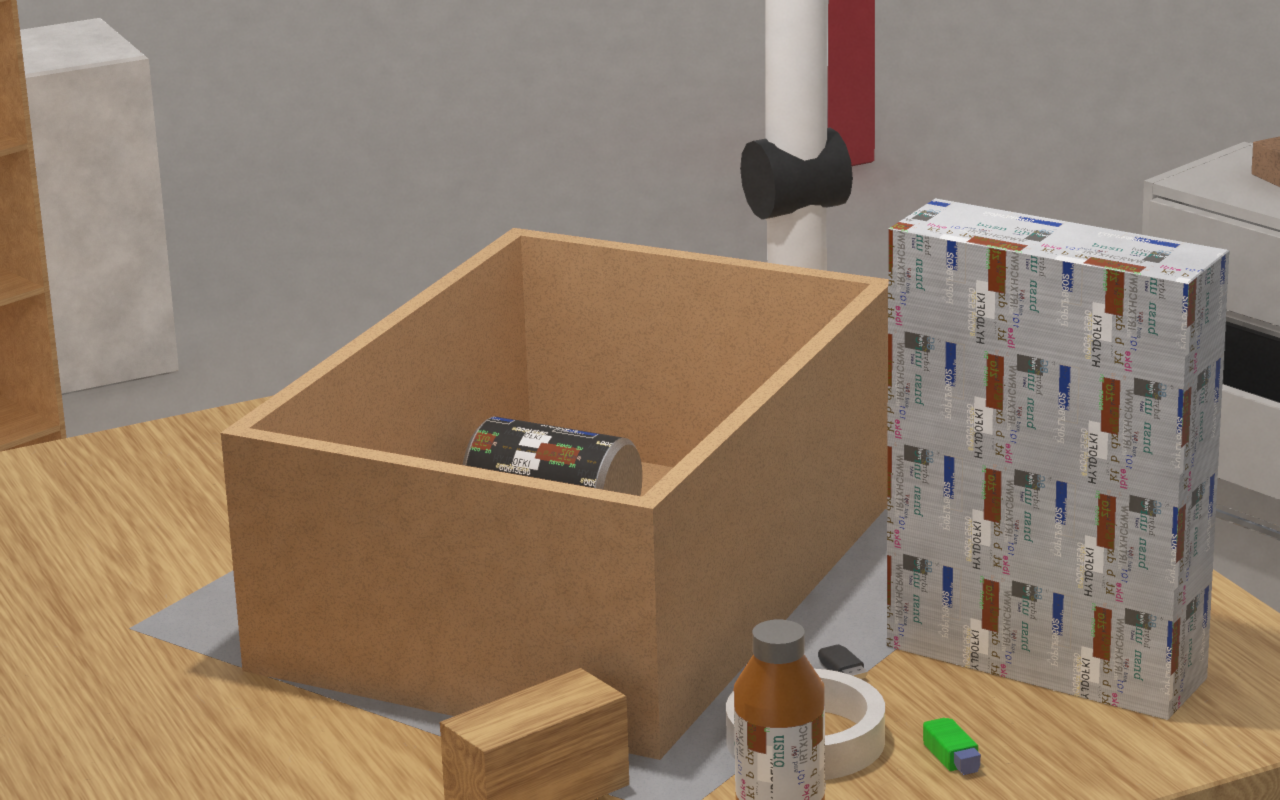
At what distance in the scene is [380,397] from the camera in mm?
2048

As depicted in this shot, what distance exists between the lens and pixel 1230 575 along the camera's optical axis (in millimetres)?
3086

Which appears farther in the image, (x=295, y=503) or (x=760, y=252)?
(x=760, y=252)

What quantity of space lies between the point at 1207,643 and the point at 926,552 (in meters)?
0.185

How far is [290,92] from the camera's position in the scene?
5.204 m

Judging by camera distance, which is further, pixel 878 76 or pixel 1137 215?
pixel 878 76

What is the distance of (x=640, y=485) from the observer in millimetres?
2130

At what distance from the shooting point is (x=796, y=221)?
227.4cm

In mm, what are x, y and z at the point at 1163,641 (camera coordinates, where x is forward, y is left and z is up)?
(1846, -321, -148)

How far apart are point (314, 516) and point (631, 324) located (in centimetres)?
38.9

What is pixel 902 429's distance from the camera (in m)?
1.896

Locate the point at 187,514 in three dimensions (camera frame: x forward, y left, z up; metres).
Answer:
(2.182, 0.328, -0.083)

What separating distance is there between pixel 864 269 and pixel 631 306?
7.152 ft

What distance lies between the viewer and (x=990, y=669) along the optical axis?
1925mm

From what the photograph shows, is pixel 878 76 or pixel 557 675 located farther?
pixel 878 76

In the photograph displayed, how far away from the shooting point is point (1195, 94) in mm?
5047

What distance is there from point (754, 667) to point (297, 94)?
3.586 meters
